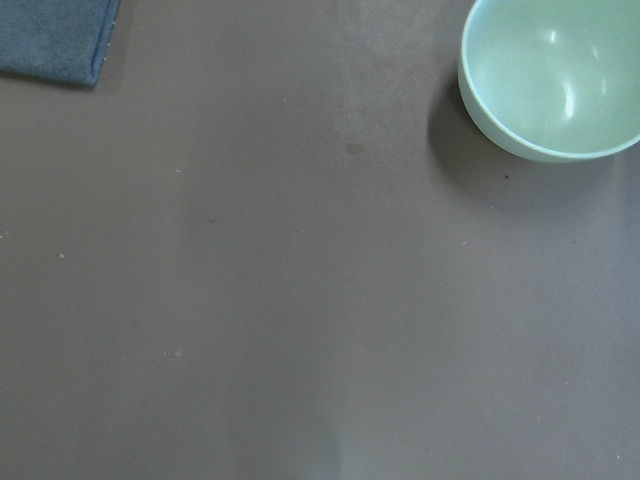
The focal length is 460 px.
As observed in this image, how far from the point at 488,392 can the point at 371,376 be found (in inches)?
3.11

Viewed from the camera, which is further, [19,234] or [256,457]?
[19,234]

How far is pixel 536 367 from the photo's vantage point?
312 mm

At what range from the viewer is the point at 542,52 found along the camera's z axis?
0.336 meters

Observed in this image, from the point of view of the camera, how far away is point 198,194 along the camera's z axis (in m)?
0.327

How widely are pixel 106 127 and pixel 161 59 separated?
0.212 ft

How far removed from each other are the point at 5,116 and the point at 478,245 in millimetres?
352

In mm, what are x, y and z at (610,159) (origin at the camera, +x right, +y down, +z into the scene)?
(210, -58, 335)

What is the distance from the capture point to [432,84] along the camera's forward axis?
0.342 metres

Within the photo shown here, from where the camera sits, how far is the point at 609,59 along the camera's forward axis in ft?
1.036

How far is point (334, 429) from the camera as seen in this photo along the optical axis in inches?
11.98

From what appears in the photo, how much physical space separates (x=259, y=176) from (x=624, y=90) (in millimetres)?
253

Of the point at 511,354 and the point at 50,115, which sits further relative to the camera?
the point at 50,115

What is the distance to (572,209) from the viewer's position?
1.080 feet

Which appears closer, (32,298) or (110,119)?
(32,298)

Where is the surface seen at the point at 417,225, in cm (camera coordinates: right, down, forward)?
(6.8, -0.9, 32.6)

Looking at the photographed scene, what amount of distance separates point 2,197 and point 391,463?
0.323 m

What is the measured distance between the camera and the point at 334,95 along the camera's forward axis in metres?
0.340

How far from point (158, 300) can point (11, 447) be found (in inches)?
5.19

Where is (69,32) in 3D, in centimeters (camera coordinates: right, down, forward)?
(-18.2, -14.9, 33.3)

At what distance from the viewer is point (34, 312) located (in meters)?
0.313
